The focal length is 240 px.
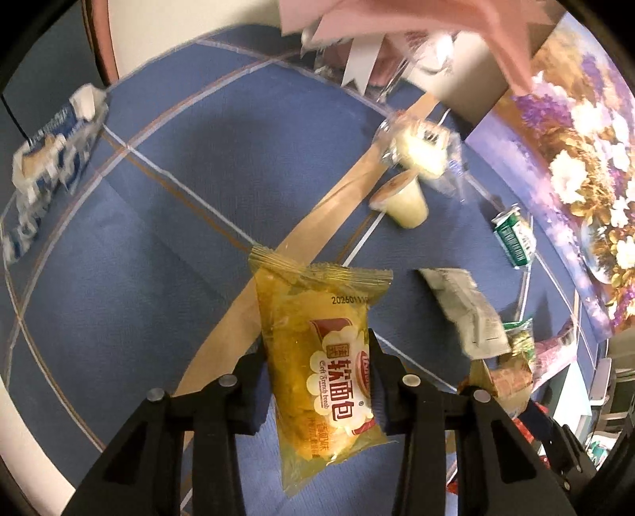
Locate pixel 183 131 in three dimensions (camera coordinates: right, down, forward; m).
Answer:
(-0.128, -0.135, 0.180)

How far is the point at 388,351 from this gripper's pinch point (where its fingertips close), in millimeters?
65

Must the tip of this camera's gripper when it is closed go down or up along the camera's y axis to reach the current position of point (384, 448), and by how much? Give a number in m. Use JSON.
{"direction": "down", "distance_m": 0.096}

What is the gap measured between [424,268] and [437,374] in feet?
0.288

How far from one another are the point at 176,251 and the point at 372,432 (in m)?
0.165

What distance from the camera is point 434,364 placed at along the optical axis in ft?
0.546

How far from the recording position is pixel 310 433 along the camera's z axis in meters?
0.086

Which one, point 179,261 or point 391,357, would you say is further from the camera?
point 179,261

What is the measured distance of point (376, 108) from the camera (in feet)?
0.786

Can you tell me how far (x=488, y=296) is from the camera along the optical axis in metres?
0.196

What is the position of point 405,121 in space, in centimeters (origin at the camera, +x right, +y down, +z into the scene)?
(8.2, -13.9, 18.3)

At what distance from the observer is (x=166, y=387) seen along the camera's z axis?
12.5cm

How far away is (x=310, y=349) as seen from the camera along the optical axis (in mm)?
95

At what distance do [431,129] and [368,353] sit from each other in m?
0.198

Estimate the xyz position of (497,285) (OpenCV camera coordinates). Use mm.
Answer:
(188, 14, 202)

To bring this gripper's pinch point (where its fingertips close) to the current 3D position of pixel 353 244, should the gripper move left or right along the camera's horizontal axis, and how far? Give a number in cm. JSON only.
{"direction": "right", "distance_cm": 2.7}

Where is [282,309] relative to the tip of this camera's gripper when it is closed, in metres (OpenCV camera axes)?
(-0.014, -0.019, -0.027)

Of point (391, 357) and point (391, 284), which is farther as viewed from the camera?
point (391, 284)

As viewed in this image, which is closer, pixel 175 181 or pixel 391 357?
pixel 391 357

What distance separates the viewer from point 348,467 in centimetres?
13.2

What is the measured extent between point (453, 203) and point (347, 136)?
129 millimetres

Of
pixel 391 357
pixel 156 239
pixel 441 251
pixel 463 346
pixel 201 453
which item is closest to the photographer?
pixel 201 453

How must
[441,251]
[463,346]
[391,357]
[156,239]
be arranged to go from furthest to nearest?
[441,251] > [156,239] > [463,346] > [391,357]

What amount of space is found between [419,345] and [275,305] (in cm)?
12.3

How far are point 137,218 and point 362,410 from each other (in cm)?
19.9

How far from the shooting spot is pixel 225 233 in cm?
16.3

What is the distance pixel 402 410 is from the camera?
0.066 meters
